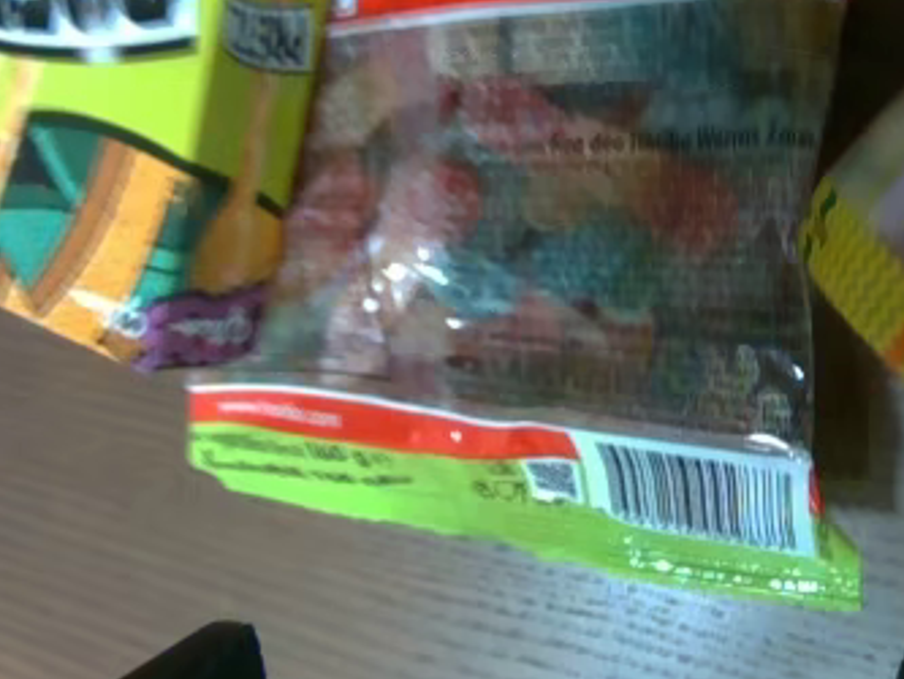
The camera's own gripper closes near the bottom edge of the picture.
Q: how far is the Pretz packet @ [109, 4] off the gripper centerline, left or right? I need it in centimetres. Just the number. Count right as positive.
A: -7.1
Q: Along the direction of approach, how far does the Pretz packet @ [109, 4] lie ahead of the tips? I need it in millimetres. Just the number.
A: 76
